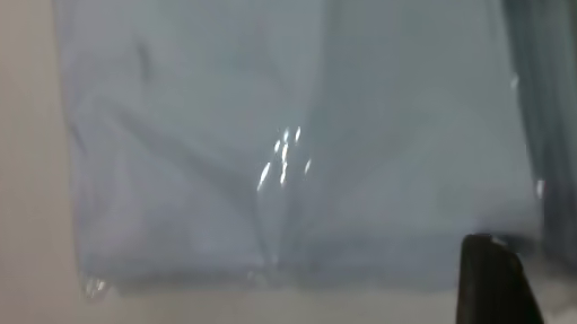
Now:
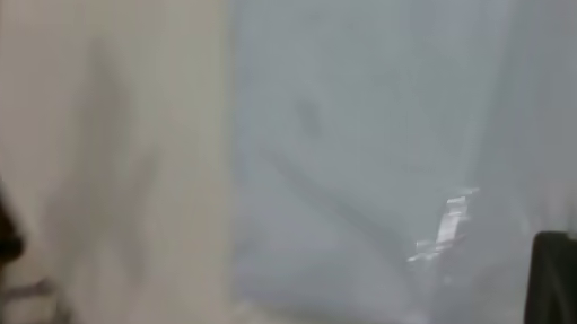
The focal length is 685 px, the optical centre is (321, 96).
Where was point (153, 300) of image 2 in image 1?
[13, 295]
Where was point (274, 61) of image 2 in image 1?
[103, 25]
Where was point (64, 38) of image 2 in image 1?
out of view
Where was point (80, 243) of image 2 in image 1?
out of view
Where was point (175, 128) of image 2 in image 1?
[11, 111]
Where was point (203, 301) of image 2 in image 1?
[65, 286]
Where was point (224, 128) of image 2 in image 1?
[61, 103]
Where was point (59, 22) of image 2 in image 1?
out of view
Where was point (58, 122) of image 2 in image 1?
out of view
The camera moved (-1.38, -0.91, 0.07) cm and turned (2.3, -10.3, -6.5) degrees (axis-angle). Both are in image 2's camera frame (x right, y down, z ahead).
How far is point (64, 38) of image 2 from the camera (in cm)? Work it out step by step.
Same point in image 1: out of view, so can't triangulate
Depth by eye ≈ 54.2 cm
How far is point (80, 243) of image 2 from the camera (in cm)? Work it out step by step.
Same point in image 1: out of view, so can't triangulate
Depth by eye ≈ 50.8 cm
